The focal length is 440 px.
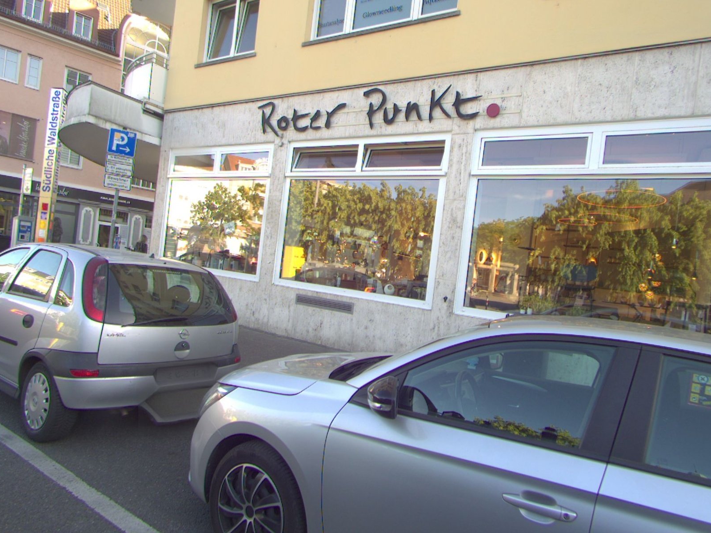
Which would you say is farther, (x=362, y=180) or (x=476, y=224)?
(x=362, y=180)

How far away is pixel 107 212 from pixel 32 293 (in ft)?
85.8

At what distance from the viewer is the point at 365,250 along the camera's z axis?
97.3 ft

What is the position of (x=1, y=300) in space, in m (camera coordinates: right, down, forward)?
(-2.94, 0.27, 3.79)

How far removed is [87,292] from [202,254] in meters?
8.29

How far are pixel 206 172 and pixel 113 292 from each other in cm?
673

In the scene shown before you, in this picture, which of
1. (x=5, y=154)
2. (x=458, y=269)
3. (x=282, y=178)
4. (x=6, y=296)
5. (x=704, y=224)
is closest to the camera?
(x=6, y=296)

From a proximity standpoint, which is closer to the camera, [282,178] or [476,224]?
[476,224]

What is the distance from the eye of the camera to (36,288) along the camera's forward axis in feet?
12.5

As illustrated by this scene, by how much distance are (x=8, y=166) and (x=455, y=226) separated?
25.4 m

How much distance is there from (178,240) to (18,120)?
62.0ft

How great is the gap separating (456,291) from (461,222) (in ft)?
3.16

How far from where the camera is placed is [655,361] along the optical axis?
1534mm

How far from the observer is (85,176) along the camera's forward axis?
2475 cm

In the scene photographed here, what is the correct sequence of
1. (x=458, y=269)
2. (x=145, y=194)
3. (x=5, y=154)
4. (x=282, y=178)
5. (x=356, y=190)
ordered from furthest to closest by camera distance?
1. (x=145, y=194)
2. (x=5, y=154)
3. (x=356, y=190)
4. (x=282, y=178)
5. (x=458, y=269)

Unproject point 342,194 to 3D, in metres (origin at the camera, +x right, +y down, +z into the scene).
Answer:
(-0.45, -2.53, 16.20)

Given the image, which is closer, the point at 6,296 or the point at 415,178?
the point at 6,296

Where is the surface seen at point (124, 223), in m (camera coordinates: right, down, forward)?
(-13.42, -2.41, 26.36)

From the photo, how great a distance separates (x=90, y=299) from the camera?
3.31 meters

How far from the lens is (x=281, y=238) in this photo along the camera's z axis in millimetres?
8337

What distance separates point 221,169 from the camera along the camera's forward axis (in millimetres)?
9448

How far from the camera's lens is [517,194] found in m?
11.3

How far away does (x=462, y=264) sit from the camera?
6.35 m
